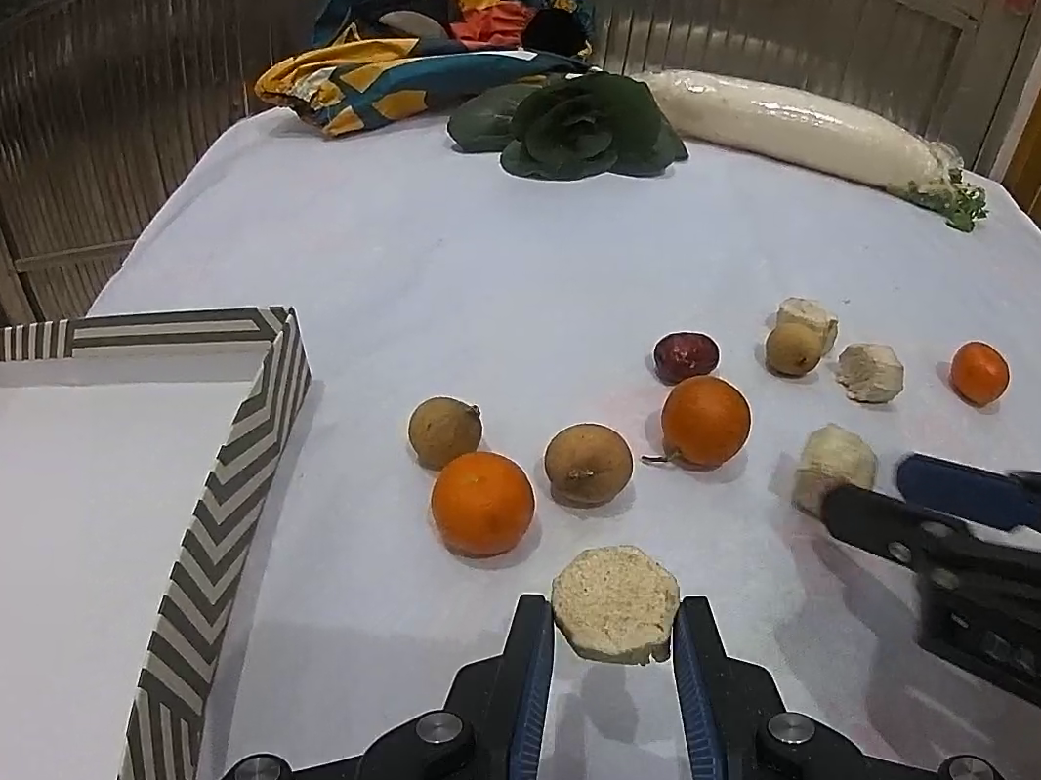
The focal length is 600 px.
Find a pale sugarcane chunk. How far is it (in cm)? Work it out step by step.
Location: (615, 619)
Edges: (608, 663), (620, 545)
Span in the image = √((620 - 608)² + (663 - 545)²) = 119 px
Physical span ≈ 2.6 cm
Depth = focal length · physical span / span in the image = 600 · 2.6 / 119 = 13.1 cm
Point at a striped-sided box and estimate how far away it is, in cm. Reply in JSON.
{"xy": [188, 580], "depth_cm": 13.4}
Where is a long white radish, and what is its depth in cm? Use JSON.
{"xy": [794, 126], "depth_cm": 43.4}
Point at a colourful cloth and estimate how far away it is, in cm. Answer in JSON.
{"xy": [433, 48], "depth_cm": 40.4}
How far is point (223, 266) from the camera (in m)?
0.273
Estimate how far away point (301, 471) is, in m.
0.196
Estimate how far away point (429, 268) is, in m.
0.285
